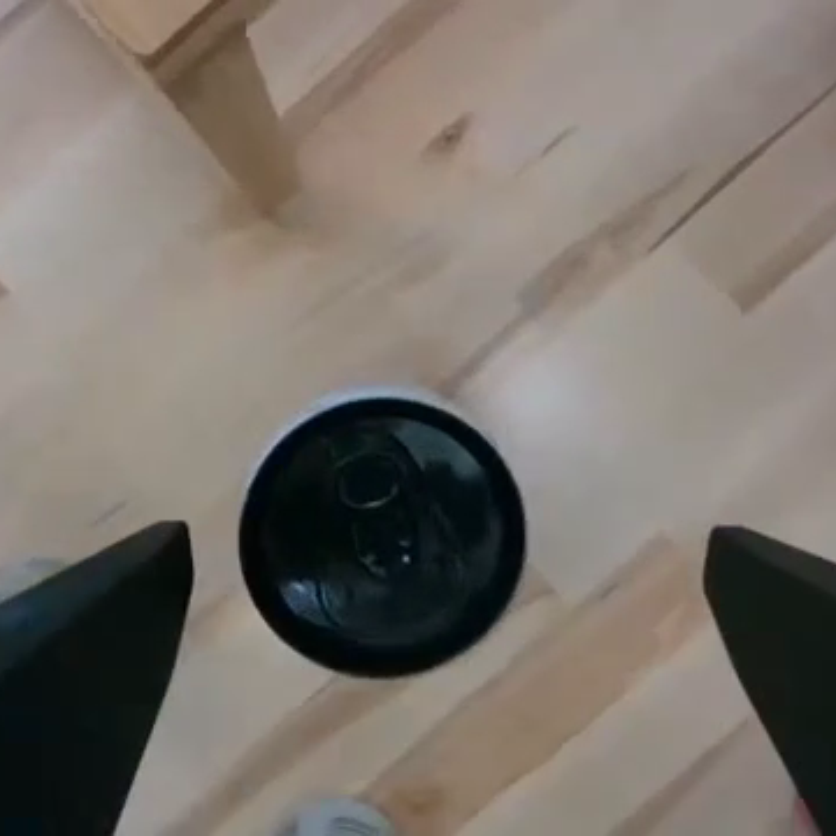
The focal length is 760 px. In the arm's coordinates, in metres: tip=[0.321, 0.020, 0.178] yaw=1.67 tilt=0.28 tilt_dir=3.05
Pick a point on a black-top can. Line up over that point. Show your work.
Black-top can: at (382, 535)
Going straight down, the gripper lands at: (428, 513)
Gap right in the image ≈ -0.008 m
Gap up in the image ≈ -0.004 m
Image right, in the arm's axes = (cos(yaw), sin(yaw)) = (cos(1.67), sin(1.67)) = (-0.099, 0.995)
Image up, in the arm's axes = (-sin(yaw), cos(yaw)) = (-0.995, -0.099)
Move = gap right × image right + gap up × image up = -0.008 × (-0.099, 0.995) + (-0.004) × (-0.995, -0.099) = (0.005, -0.008) m
Target = tip + move = (0.321, 0.020) + (0.005, -0.008) = (0.326, 0.012) m
Distance to move = √(0.005² + (-0.008)²) = 0.009 m
Lined up before the move (within 0.02 m)? 0.009 < 0.02, so yes
